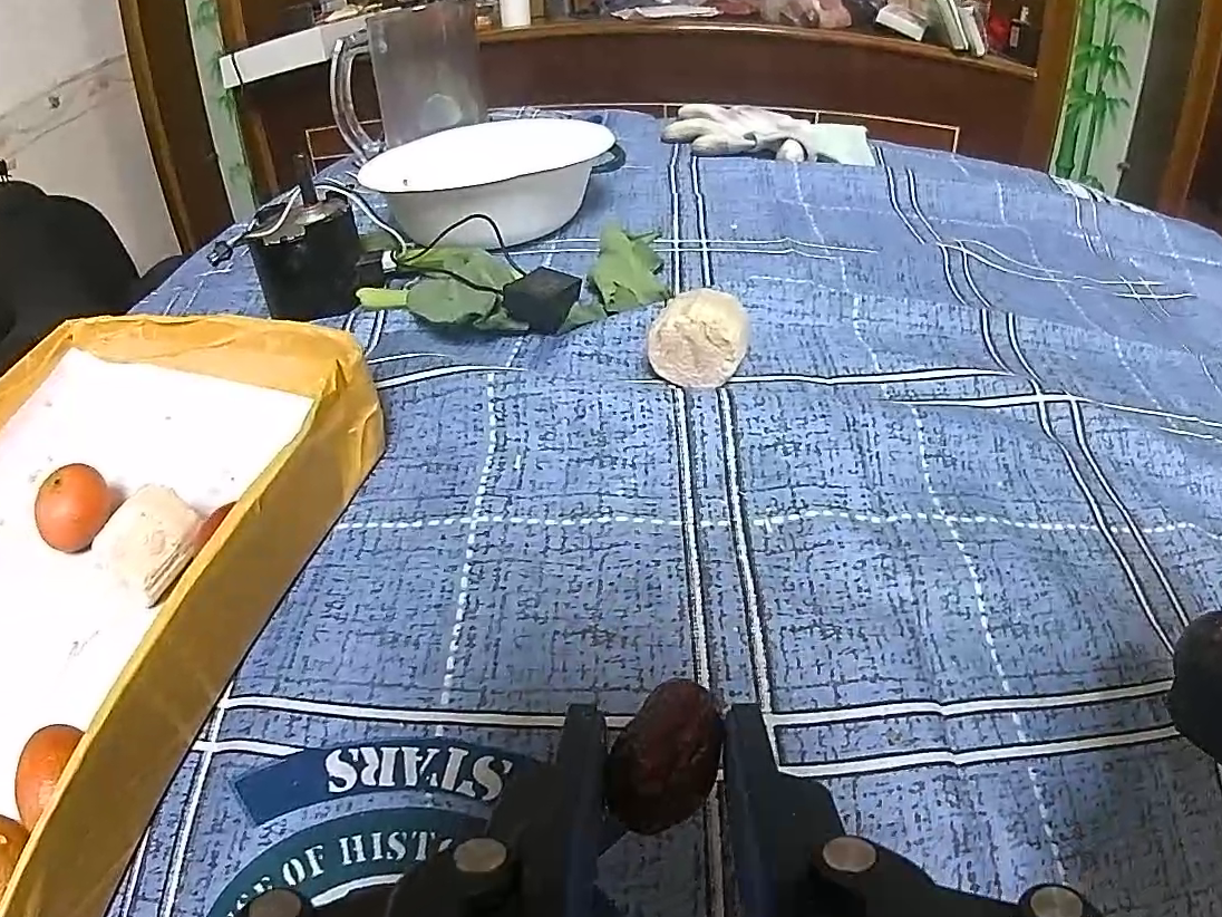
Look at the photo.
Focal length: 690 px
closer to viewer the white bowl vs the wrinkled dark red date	the wrinkled dark red date
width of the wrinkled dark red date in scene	1.9 cm
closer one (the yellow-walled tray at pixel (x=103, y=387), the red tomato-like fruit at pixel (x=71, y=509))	the red tomato-like fruit
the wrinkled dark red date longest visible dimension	2.8 cm
